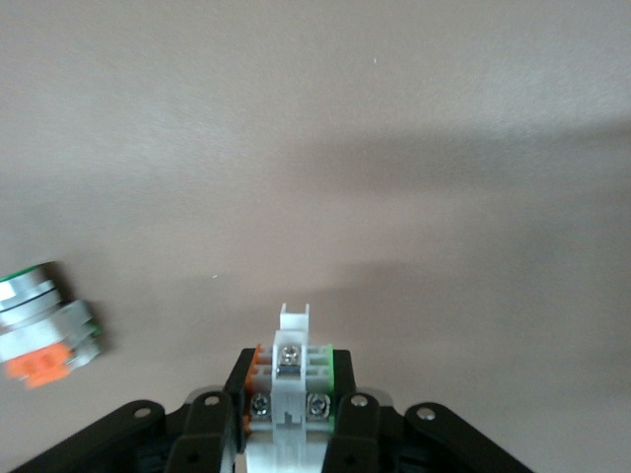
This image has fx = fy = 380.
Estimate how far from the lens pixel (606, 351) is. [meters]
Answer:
0.237
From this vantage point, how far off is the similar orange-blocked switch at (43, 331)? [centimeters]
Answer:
20.3
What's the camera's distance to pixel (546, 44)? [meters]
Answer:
0.195
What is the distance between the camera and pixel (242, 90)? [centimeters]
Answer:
20.0
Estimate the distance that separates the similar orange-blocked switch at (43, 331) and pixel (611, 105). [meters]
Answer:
0.327
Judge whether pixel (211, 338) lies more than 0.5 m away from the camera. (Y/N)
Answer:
N
